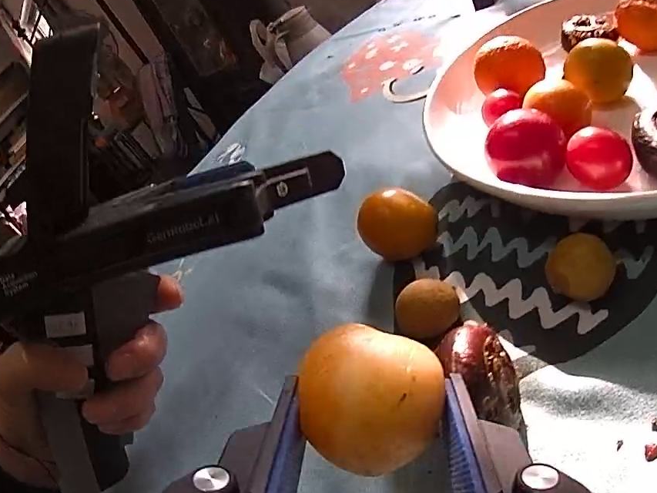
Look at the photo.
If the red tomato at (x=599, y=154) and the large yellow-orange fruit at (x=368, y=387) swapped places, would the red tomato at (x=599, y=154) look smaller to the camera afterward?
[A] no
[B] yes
A
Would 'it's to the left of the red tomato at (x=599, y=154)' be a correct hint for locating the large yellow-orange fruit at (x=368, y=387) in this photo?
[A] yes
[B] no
A
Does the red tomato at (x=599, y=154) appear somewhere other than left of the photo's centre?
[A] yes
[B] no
A
